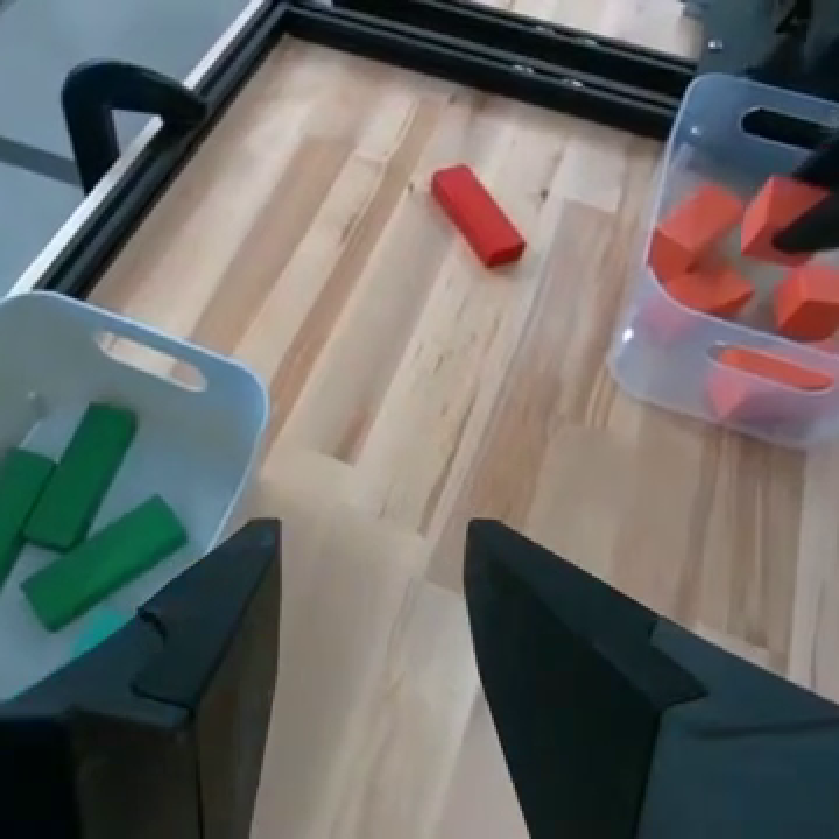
Q: Estimate the actual length of the green block at (138, 539). No need to be exact. Write numbers in words.
A: seven centimetres
Q: I need to know which is nearer the camera, the orange-coral cube block at (786, 199) or the red block at (490, 234).
A: the orange-coral cube block
